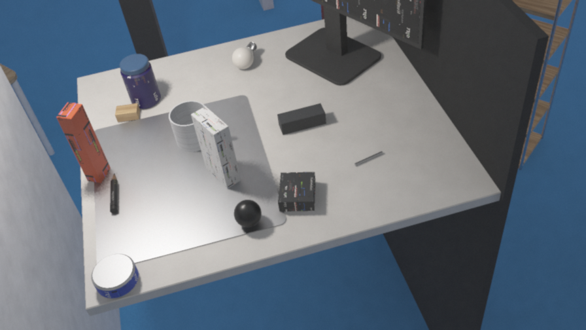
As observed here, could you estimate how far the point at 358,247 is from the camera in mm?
2378

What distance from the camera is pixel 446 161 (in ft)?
4.456

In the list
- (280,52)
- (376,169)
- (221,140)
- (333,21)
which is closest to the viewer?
(221,140)

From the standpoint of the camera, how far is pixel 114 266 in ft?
3.936

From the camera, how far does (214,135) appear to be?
124.7 cm

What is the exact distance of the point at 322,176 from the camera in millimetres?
1363

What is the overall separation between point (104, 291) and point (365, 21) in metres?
0.842

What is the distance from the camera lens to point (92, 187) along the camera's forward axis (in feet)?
4.620

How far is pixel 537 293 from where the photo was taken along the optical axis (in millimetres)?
2166

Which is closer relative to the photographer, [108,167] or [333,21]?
[108,167]

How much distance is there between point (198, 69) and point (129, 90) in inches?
8.50

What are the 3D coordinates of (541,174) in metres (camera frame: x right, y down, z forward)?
(1.014, 0.039, 2.541)

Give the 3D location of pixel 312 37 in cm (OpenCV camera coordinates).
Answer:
(5.3, -35.1, 171.6)

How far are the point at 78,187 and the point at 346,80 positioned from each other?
5.353ft

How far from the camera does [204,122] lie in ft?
4.182

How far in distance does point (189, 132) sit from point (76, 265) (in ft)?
2.368

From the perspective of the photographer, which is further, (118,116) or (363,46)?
(363,46)
